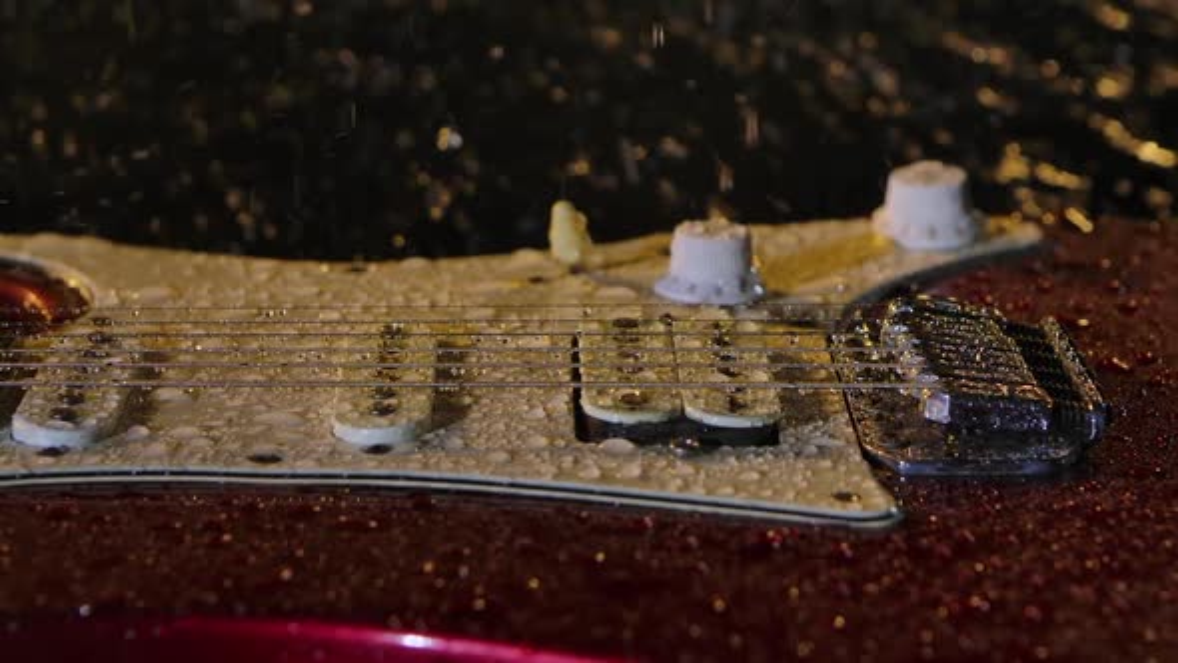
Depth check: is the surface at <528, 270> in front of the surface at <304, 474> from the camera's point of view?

no

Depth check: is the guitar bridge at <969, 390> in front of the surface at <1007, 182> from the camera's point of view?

yes

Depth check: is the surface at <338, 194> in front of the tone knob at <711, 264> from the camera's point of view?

no

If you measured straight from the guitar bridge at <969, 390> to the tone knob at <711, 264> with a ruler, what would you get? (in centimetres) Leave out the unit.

7.8

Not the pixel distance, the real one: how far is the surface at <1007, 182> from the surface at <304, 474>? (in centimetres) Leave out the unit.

25.6

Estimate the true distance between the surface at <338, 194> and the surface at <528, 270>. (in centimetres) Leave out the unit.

8.3

